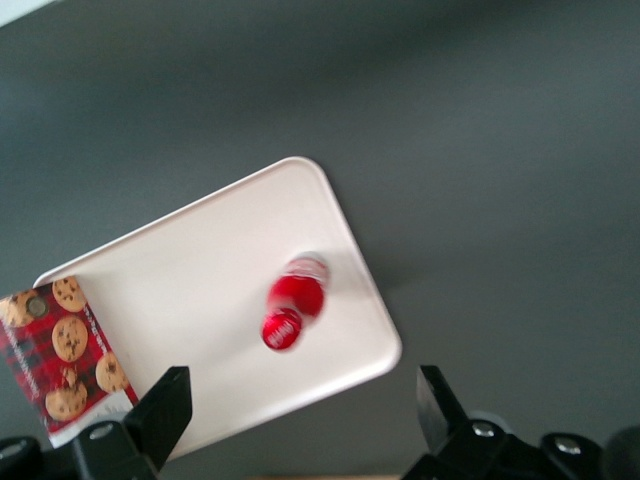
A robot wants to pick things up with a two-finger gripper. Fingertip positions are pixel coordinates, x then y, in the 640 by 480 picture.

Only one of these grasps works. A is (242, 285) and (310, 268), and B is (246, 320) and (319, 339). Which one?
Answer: B

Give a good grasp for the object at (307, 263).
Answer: [[251, 296], [323, 331]]

